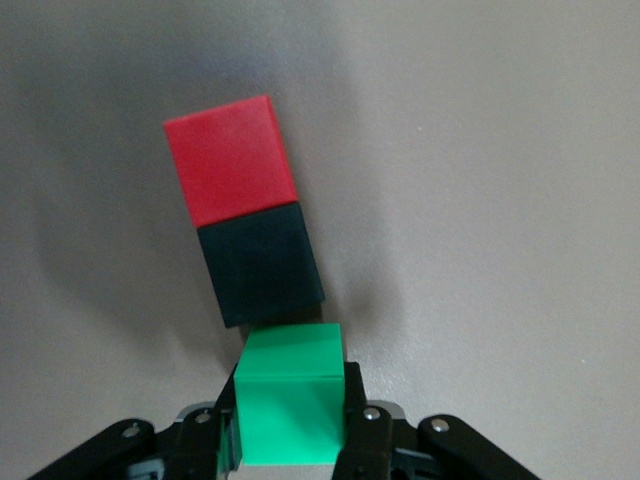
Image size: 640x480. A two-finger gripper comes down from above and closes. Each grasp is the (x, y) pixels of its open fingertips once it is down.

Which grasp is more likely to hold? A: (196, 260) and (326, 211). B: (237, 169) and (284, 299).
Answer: A

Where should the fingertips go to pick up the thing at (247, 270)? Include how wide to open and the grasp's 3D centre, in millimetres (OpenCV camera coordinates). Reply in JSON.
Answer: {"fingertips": [[183, 234], [325, 194]], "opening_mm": 58, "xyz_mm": [-26, -11, 152]}

